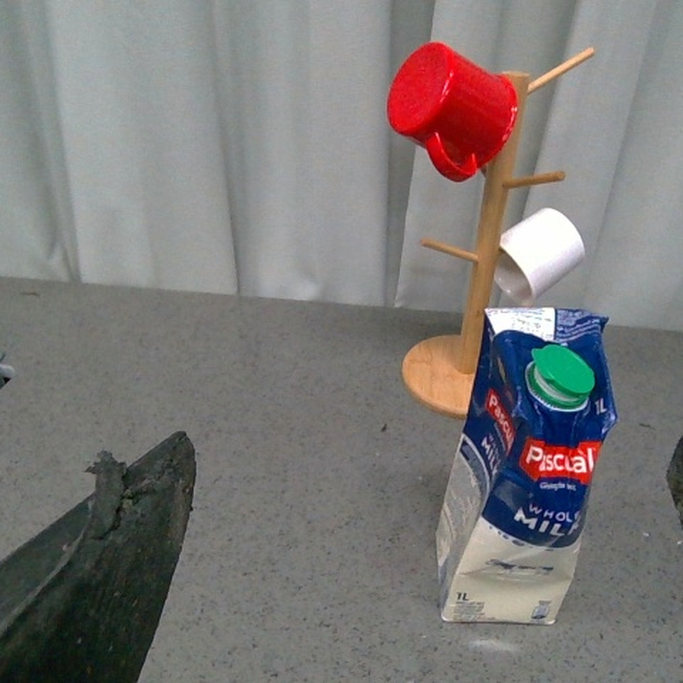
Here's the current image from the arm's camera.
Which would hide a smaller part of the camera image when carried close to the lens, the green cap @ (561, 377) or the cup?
The green cap.

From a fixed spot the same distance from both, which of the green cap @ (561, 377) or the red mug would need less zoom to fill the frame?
The red mug.

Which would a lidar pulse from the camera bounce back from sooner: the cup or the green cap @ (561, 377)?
The green cap.

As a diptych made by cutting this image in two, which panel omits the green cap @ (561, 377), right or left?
Left.

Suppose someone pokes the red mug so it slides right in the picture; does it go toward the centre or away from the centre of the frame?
Away from the centre.

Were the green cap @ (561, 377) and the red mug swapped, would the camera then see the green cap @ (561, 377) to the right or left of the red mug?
Left.

